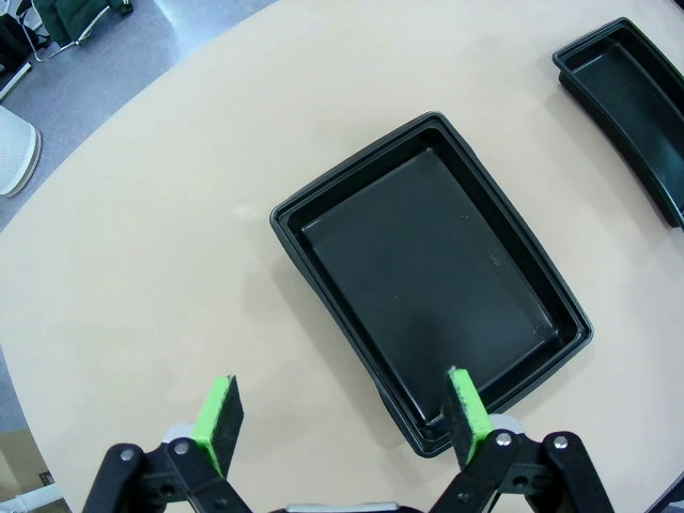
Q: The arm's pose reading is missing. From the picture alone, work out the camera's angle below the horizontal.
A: 78°
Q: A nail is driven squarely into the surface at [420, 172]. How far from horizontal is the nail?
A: 88°
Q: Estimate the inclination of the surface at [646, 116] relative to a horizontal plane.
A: 0°
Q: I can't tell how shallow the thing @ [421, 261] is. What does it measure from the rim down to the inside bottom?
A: 0.03 m
